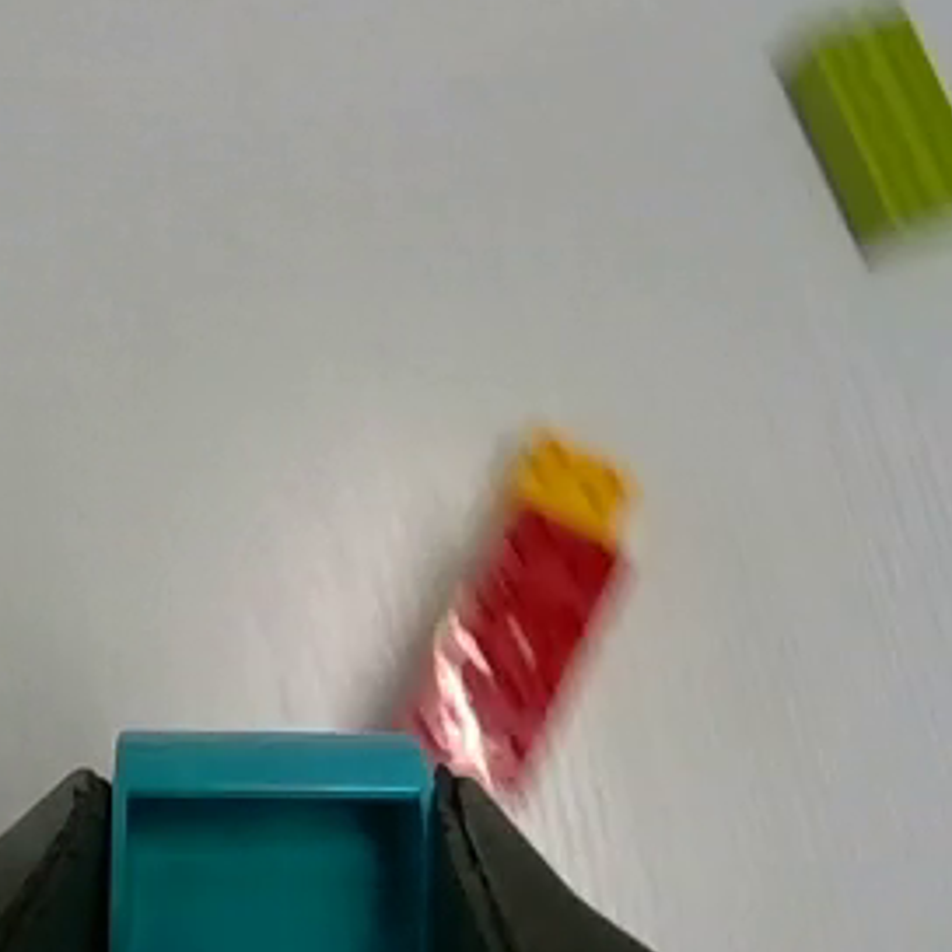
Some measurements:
[INFO] the green brick major axis length: 64 mm.
[INFO] the green brick distance from lens: 381 mm.
